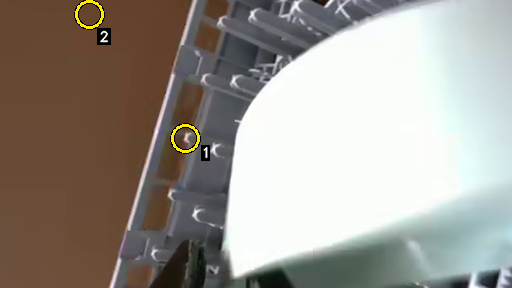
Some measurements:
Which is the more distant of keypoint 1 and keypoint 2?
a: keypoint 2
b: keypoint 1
a

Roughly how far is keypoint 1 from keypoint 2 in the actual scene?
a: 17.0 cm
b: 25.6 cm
b

